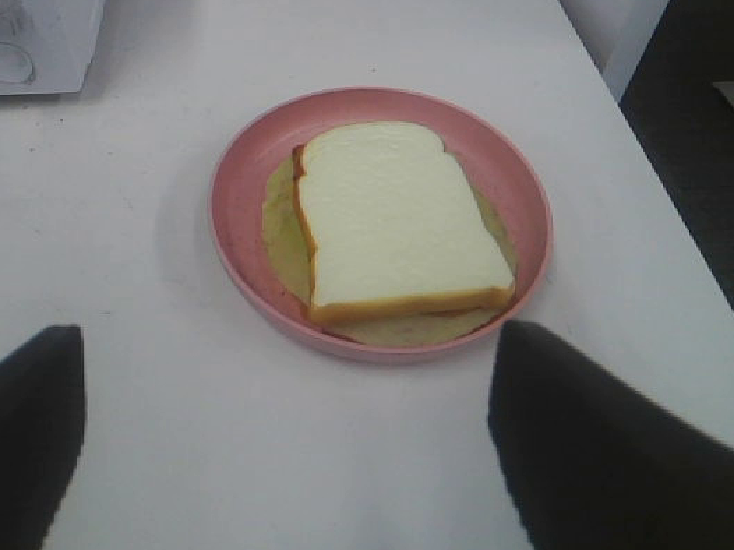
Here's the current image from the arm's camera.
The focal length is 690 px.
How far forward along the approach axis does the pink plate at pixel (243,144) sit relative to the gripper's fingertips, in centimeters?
It's 34.0 cm.
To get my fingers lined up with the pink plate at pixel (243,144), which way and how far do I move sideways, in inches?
0.9 in to the left or so.
